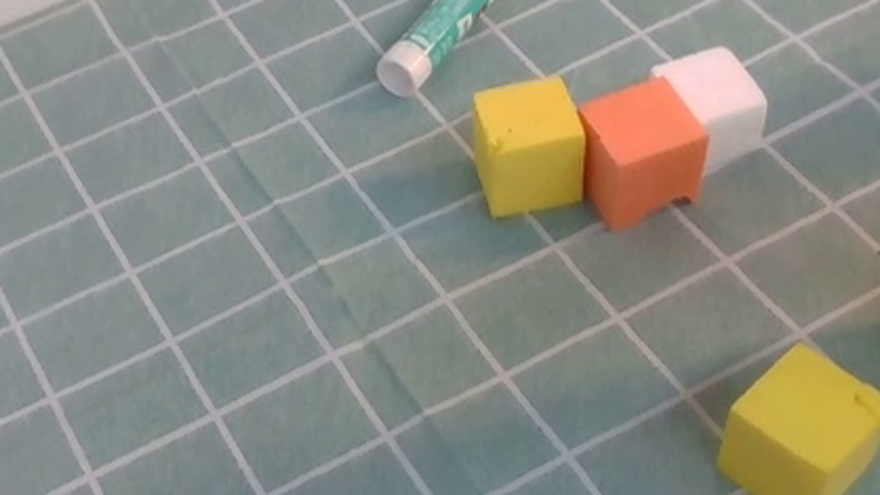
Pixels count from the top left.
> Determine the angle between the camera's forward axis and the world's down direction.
Approx. 41 deg.
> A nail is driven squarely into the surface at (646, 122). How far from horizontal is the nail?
Approx. 89 deg.
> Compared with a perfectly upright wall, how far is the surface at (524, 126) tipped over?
Approx. 89 deg.
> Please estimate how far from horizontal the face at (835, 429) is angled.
Approx. 0 deg.
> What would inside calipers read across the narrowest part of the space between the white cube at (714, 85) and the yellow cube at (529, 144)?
Approx. 35 mm.
